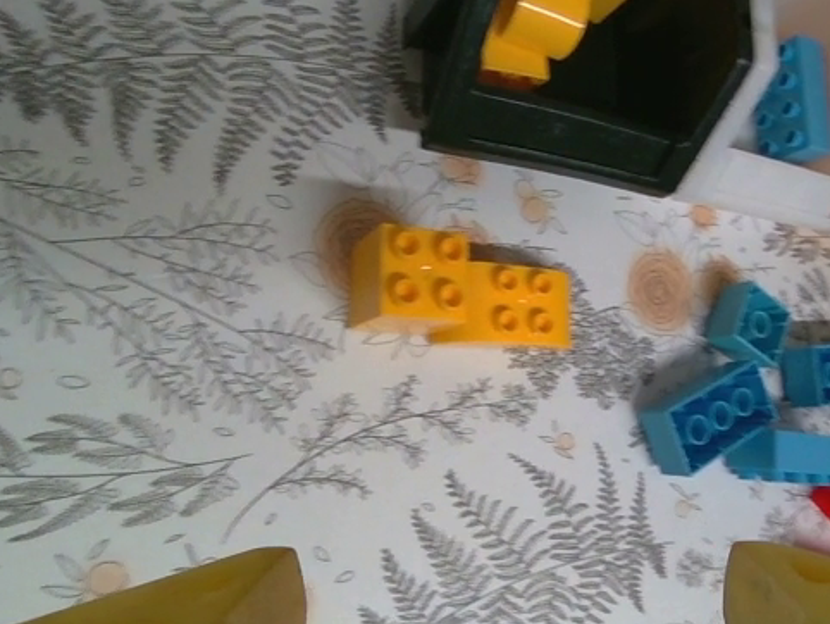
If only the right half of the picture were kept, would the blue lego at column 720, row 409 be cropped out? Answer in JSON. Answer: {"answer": "no"}
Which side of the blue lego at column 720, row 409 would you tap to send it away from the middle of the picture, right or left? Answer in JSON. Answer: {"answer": "left"}
